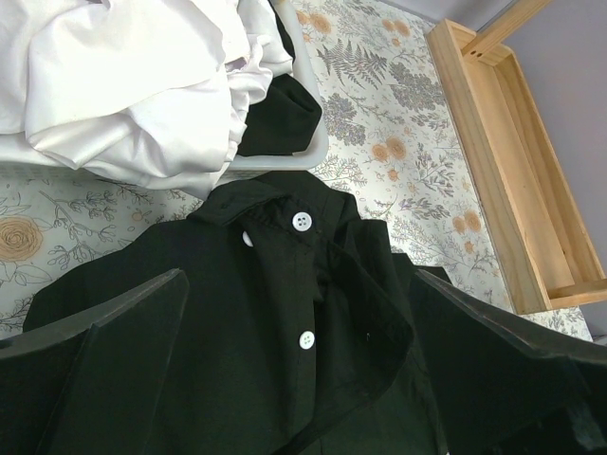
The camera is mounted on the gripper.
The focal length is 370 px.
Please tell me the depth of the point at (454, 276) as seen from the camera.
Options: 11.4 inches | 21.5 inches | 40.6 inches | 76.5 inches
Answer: 21.5 inches
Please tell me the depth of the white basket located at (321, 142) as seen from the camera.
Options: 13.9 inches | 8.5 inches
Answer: 13.9 inches
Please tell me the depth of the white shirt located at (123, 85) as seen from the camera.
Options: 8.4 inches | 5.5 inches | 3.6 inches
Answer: 8.4 inches
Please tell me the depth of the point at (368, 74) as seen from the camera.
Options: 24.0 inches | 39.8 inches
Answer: 24.0 inches
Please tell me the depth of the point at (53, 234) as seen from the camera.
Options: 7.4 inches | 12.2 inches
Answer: 12.2 inches
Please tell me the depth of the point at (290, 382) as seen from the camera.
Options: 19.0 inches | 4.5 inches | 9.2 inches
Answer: 9.2 inches
